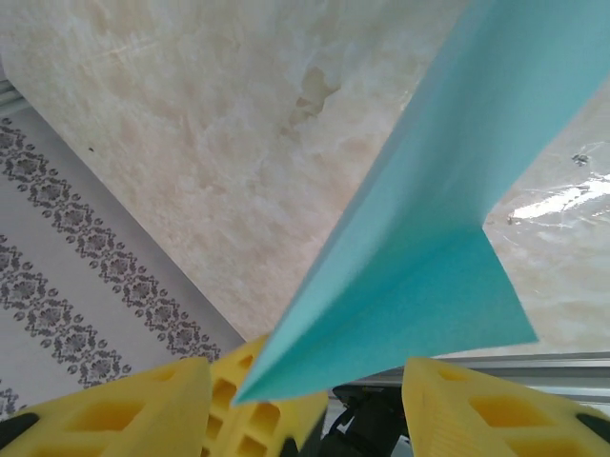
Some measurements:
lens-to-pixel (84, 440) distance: 5.7 cm
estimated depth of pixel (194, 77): 35.4 cm
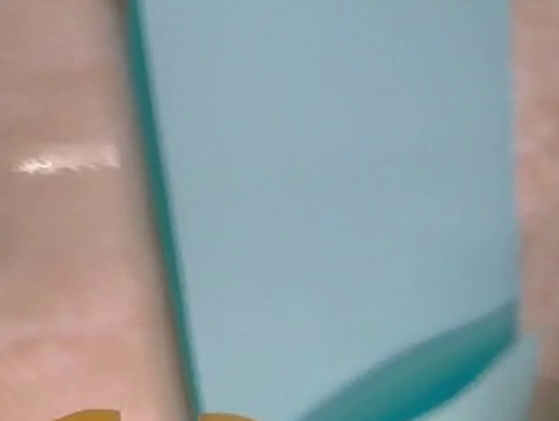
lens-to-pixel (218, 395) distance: 14.5 cm
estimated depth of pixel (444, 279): 18.2 cm
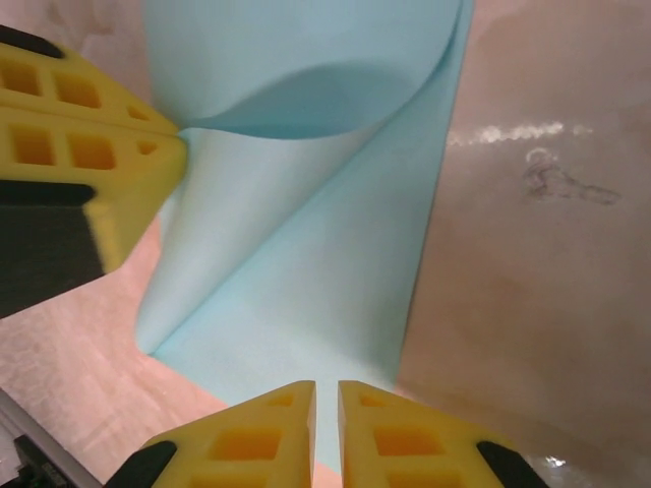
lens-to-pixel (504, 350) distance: 8.0 cm
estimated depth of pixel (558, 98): 6.3 cm
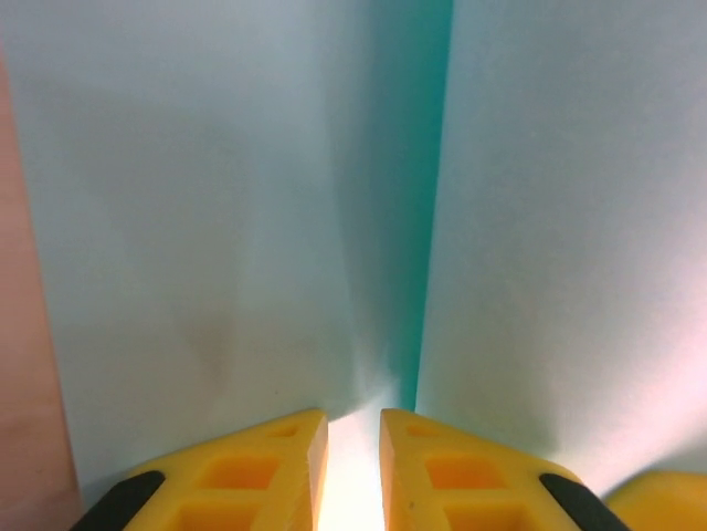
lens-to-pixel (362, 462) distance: 10.8 cm
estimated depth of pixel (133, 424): 6.4 cm
